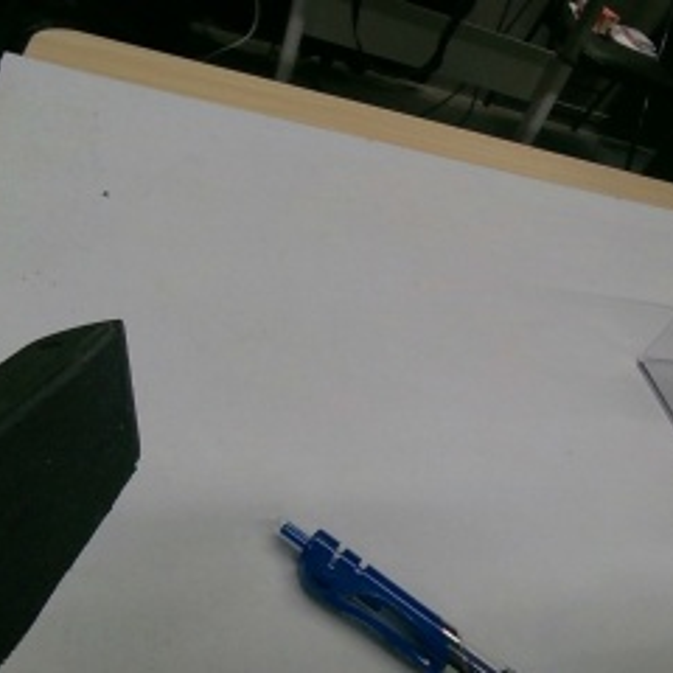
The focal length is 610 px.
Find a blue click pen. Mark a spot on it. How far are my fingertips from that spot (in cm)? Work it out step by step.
Where the fingertips would meet: pixel (444, 347), depth ≈ 11.2 cm
Blue click pen: pixel (343, 581), depth ≈ 17.8 cm
Ahead = object depth - fingertip depth = 17.8 - 11.2 = 6.6 cm
Right of the fingertips ≈ -2.4 cm
Down from the fingertips ≈ 7.0 cm
Total distance = √(ahead² + right² + down²) = √(6.6² + (-2.4)² + 7.0²) = 9.9 cm
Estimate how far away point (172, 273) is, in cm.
24.8
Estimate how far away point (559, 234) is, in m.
0.387
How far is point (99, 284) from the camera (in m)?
0.231
